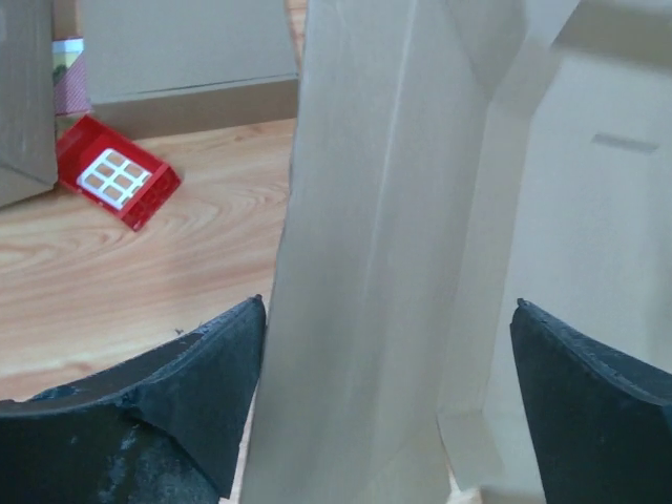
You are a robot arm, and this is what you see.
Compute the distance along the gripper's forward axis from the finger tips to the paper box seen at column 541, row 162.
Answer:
115 millimeters
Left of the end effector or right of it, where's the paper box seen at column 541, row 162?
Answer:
Right
